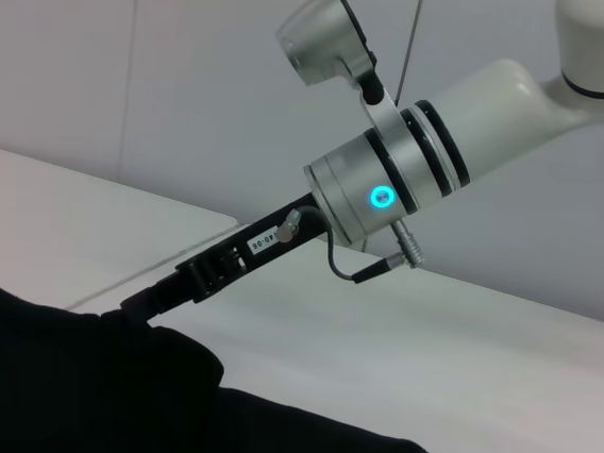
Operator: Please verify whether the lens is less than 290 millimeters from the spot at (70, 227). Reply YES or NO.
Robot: NO
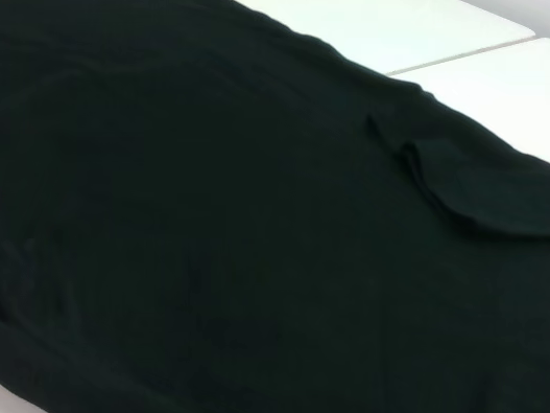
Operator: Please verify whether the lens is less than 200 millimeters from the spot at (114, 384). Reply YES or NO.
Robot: NO
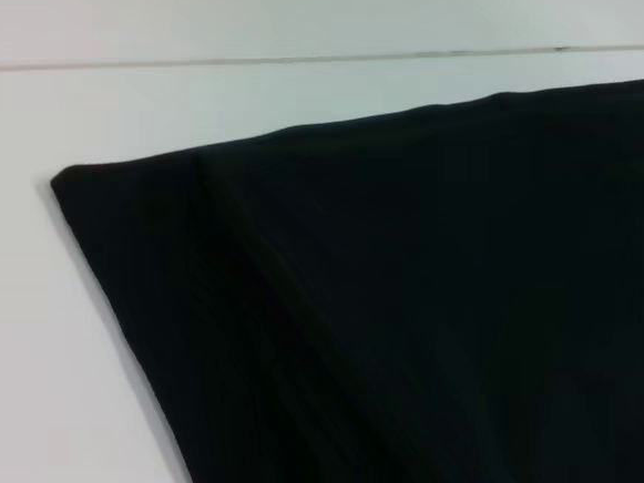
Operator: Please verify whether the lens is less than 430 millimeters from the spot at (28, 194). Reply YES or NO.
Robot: YES
